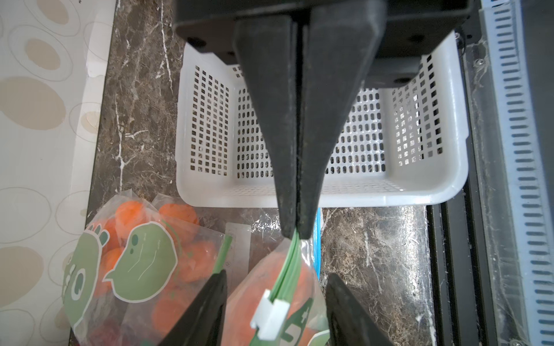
**Question:** From fingertips to the white perforated basket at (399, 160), what's the distance? (in centimetres) Round it. Answer in JSON.
**Answer:** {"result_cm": 27}

